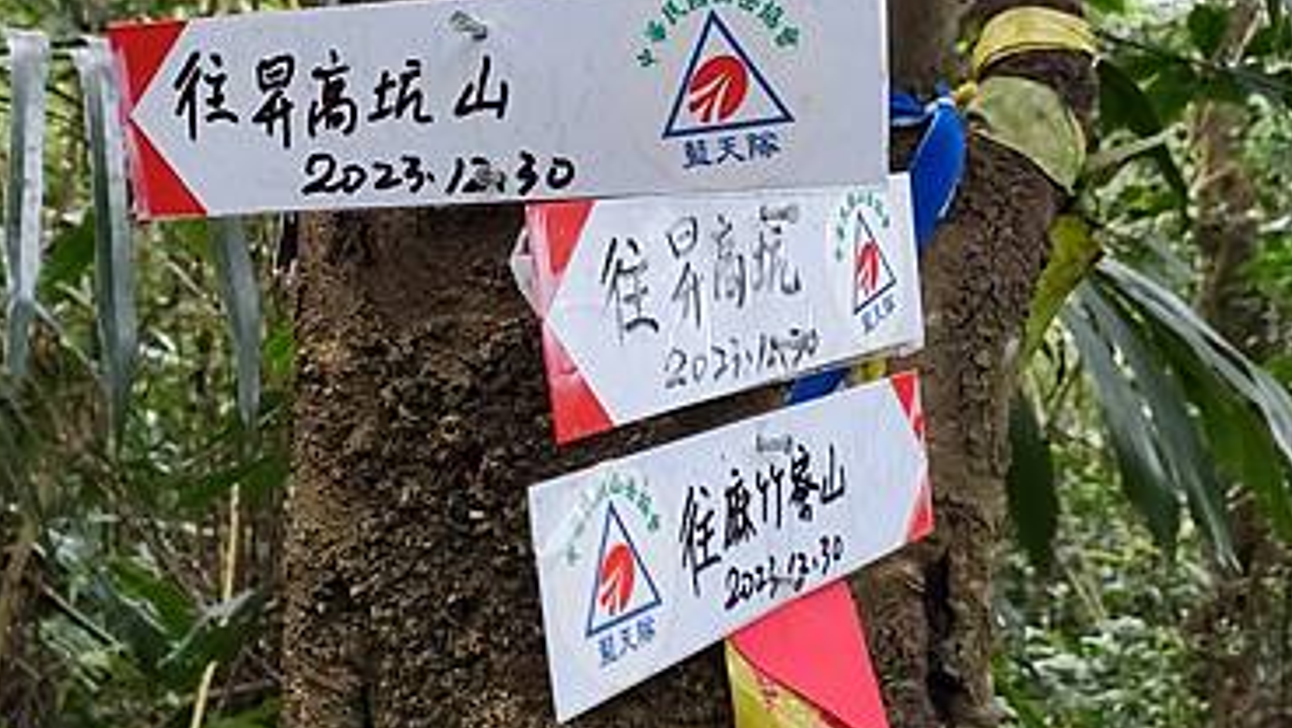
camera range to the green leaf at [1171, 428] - 181.9 cm
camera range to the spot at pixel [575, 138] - 116.5 cm
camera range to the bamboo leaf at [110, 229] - 119.6 cm
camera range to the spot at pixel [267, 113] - 116.5 cm
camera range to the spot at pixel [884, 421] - 138.2 cm
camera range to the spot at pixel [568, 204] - 117.7 cm
